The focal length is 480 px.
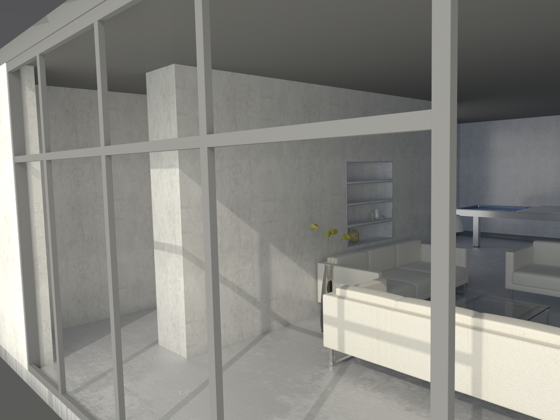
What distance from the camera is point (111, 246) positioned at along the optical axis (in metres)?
2.67

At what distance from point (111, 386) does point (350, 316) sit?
1.90 metres

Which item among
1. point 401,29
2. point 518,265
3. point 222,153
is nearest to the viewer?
point 401,29

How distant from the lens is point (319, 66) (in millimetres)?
4254

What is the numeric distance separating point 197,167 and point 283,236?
4.04ft

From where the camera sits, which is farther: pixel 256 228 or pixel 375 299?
pixel 256 228

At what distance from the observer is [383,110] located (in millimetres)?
6008

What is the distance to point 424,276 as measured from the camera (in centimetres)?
539

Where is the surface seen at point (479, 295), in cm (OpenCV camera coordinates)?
(218, 93, 529)

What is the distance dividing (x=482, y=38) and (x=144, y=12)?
7.48 feet

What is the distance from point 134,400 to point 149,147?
2.09m

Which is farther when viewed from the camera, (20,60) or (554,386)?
(20,60)

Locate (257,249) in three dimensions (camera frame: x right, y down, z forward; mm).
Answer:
(-220, 384, 4698)

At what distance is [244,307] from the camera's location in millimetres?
4625

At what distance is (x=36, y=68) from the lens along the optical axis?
4047mm

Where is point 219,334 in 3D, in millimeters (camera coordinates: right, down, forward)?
(-251, 518, 2011)

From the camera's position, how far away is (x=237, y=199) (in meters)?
4.50

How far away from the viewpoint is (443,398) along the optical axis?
4.09 ft

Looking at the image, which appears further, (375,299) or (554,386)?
(375,299)

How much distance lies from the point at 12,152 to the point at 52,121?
113cm

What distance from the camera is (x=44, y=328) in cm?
410

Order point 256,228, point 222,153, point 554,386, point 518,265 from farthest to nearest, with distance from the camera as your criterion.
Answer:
point 518,265 → point 256,228 → point 222,153 → point 554,386

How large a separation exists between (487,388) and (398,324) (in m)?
0.69
